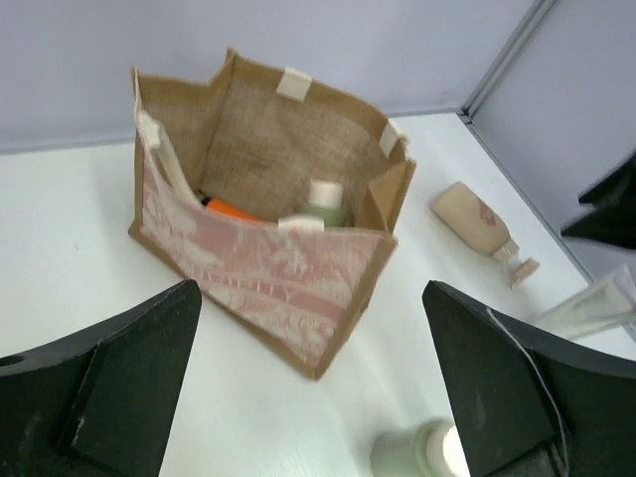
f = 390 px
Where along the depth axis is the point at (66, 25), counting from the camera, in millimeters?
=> roughly 488 mm
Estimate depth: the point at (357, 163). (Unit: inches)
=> roughly 20.4 in
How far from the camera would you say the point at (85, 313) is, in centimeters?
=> roughly 48.0 cm
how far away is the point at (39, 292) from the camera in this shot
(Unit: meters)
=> roughly 0.479 m
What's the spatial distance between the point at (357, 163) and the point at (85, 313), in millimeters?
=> roughly 396 mm
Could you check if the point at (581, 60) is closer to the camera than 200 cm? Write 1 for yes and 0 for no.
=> 1
